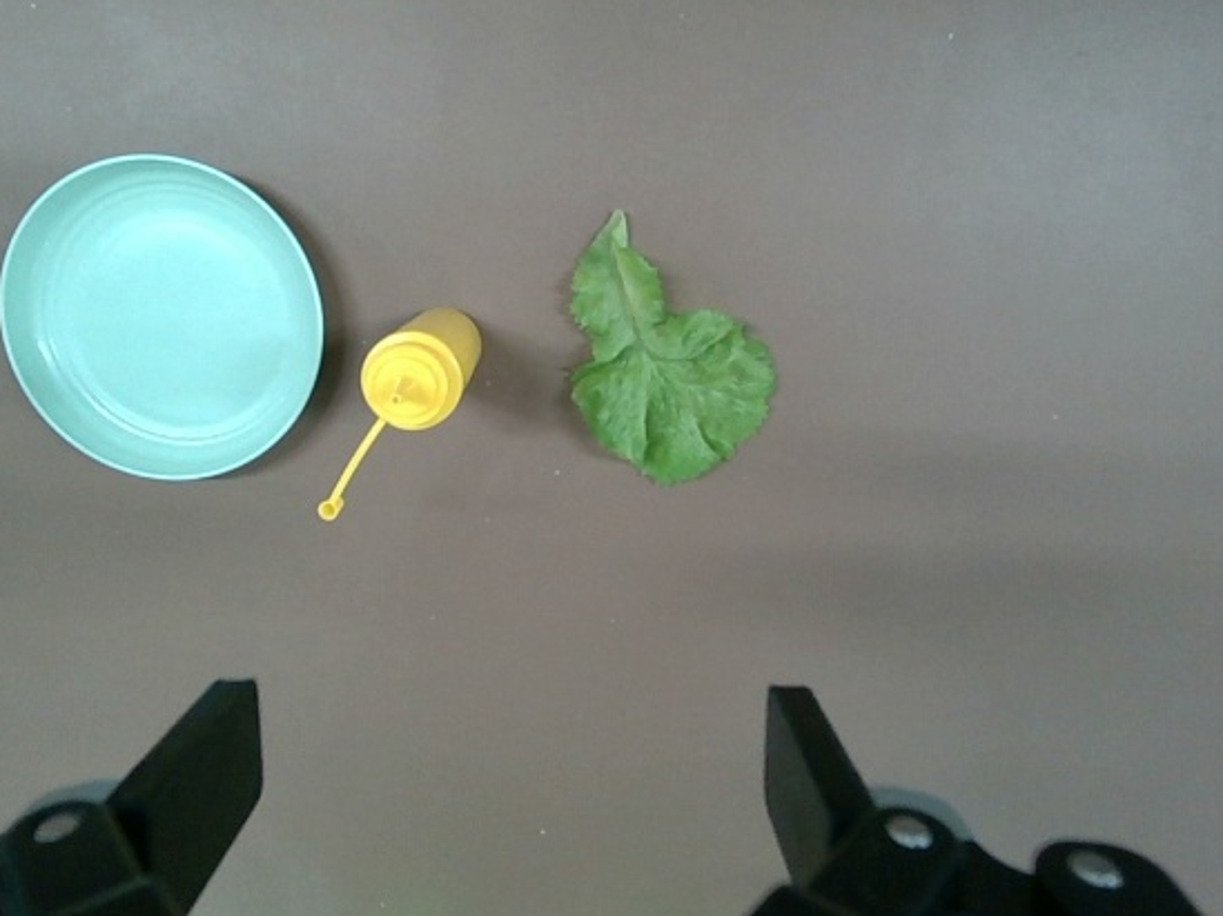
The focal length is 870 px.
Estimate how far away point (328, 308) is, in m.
0.54
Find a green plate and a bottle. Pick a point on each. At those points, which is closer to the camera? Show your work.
Green plate: pixel (161, 319), depth ~ 54.0 cm
Bottle: pixel (419, 373), depth ~ 39.7 cm
Comparison: 39.7 < 54.0
Closer to the camera: bottle
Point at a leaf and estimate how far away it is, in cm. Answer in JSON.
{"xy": [667, 362], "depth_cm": 53.5}
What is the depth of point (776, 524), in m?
0.57
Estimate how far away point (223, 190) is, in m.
0.51
